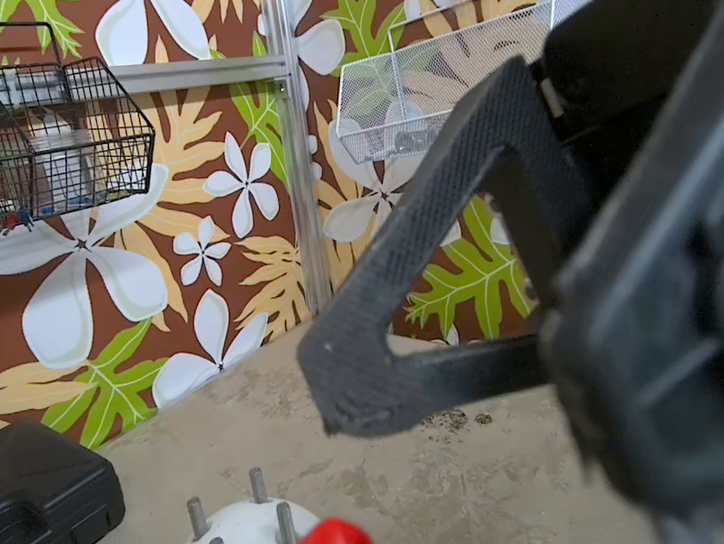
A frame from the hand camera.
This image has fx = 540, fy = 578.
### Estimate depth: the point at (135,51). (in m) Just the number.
0.673

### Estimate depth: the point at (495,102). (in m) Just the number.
0.108

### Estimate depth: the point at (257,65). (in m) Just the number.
0.803

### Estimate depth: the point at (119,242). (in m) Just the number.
0.675

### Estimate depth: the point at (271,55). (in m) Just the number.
0.838

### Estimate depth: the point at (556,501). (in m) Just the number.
0.467

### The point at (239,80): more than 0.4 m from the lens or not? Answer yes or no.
Yes.

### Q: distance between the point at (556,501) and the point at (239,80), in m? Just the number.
0.656

